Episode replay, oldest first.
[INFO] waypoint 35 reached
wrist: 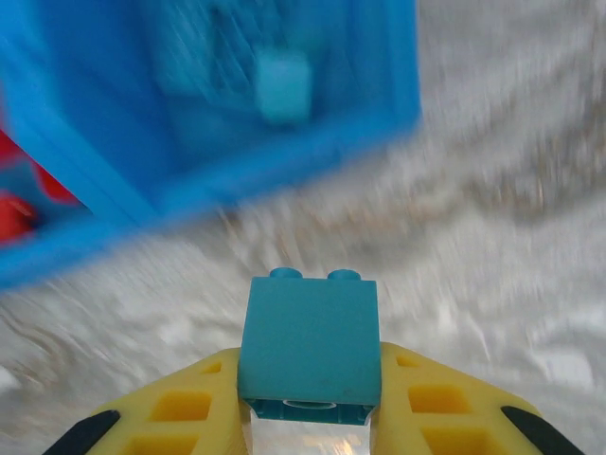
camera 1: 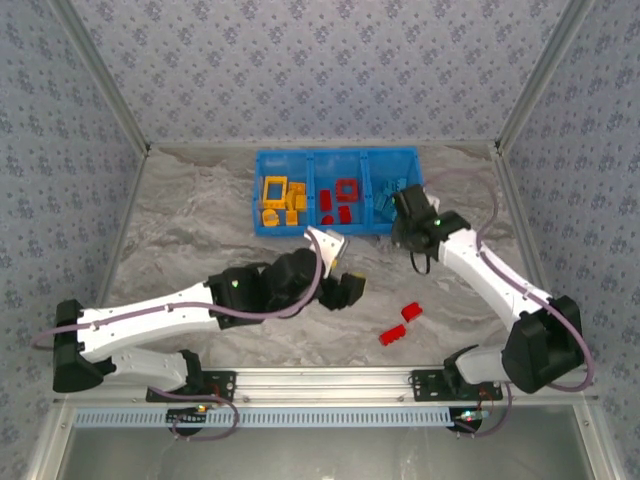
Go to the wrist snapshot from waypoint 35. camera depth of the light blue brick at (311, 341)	8.3 centimeters
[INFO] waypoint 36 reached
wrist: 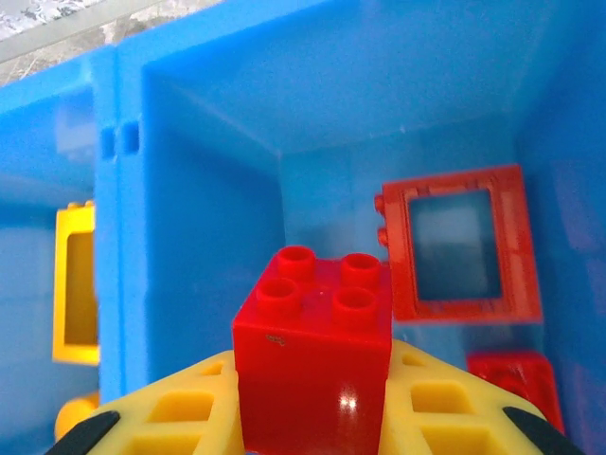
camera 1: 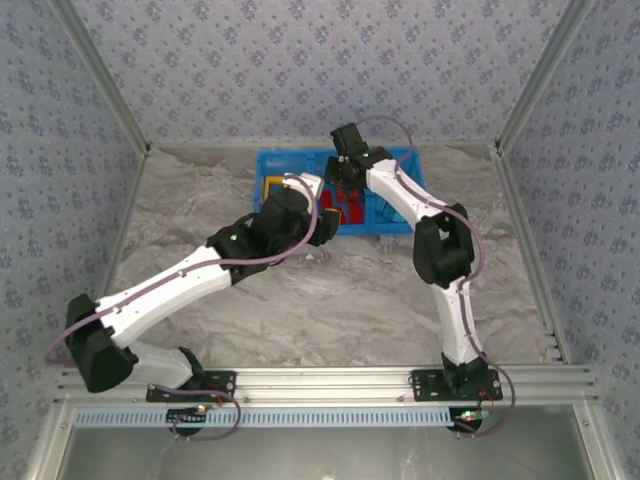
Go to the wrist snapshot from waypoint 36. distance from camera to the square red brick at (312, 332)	6.7 centimeters
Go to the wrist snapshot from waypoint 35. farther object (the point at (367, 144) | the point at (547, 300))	The point at (547, 300)
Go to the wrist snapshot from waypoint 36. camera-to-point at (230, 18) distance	11.3 centimeters
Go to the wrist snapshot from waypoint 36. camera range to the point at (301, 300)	7.7 centimeters
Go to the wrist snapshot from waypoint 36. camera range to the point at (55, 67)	14.0 centimeters
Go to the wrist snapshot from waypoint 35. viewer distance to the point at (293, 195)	23.9 centimeters
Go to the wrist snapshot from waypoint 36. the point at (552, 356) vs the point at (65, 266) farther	The point at (65, 266)
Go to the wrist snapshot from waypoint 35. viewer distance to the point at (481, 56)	23.1 centimeters
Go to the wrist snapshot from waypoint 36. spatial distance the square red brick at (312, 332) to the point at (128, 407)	3.5 centimeters
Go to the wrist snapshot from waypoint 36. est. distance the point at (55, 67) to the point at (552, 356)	23.3 centimeters
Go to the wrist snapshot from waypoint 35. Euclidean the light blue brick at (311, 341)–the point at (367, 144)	12.4 centimeters
